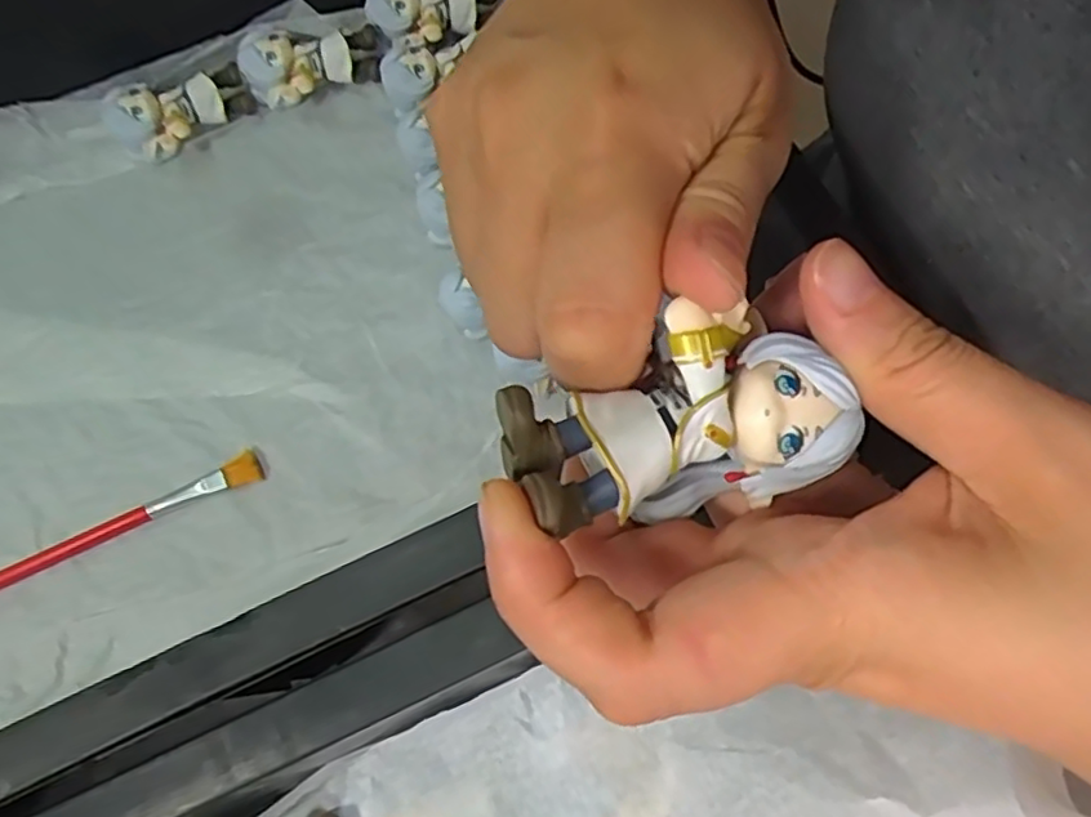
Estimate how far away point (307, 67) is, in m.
0.34
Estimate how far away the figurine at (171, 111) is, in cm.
35.2
